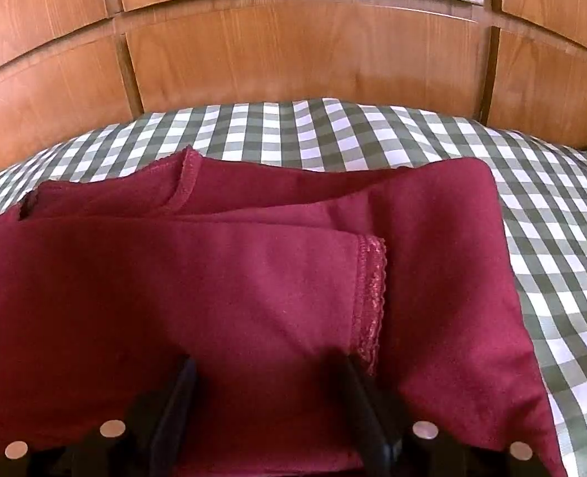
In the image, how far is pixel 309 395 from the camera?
0.343 feet

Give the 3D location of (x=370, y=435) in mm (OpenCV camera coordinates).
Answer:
(21, 49, 76)

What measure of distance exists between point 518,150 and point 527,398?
24.5cm

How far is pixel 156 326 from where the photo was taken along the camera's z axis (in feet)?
0.383

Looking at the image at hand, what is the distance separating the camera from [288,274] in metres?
0.127

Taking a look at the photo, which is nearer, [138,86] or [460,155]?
[460,155]

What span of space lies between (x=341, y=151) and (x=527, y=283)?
156 mm

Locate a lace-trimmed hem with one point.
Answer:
(372, 294)

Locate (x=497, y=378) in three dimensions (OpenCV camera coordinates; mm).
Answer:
(69, 44, 92)

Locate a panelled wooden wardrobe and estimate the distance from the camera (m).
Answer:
(267, 38), 0.302 m

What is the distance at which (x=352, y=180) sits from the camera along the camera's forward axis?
7.51 inches

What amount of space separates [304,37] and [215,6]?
9.4 centimetres

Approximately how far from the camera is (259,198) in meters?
0.191

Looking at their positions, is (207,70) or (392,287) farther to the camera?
(207,70)

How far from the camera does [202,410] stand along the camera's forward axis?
9.9 centimetres

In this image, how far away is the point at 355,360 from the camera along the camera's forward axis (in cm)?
10.6

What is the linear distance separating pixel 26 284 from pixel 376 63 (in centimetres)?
35.2

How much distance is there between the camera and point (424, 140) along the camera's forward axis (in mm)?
247

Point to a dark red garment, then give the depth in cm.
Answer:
(167, 311), 12.0 cm

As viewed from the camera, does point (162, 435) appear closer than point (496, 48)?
Yes
